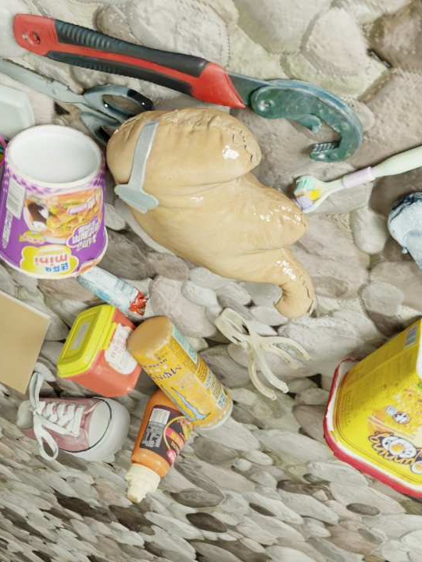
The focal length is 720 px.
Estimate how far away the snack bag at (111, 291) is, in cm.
77.0
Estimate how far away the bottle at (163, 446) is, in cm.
88.1
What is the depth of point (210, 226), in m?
0.529
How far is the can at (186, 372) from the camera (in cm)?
81.3
